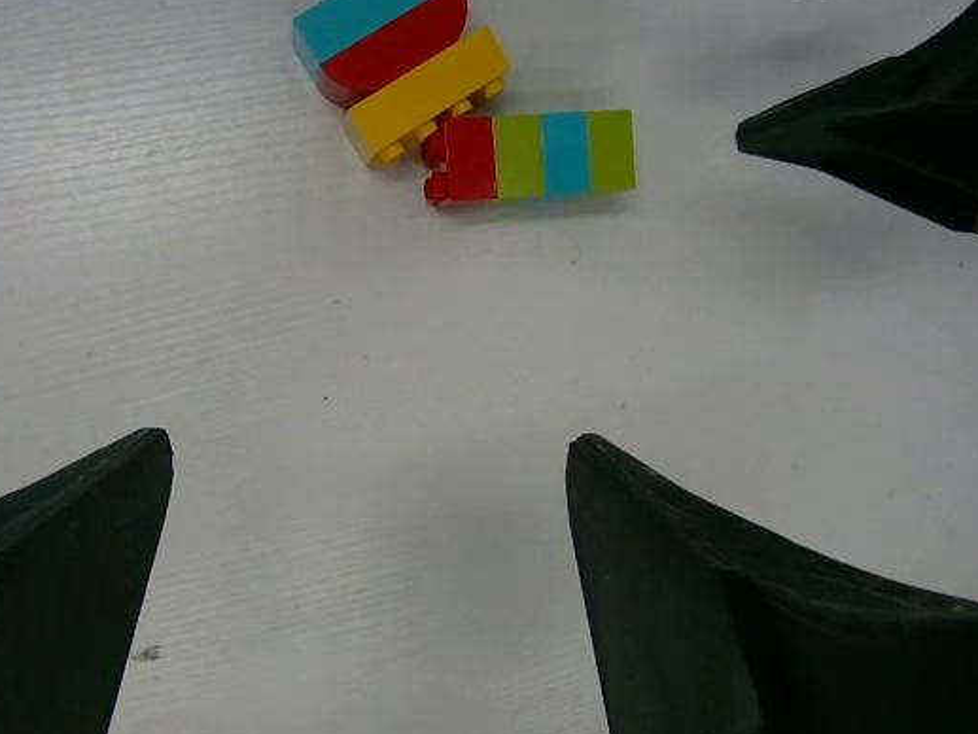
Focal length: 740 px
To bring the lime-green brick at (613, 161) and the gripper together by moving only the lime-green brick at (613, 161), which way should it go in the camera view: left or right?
left
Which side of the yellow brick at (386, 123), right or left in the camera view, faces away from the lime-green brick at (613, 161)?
left
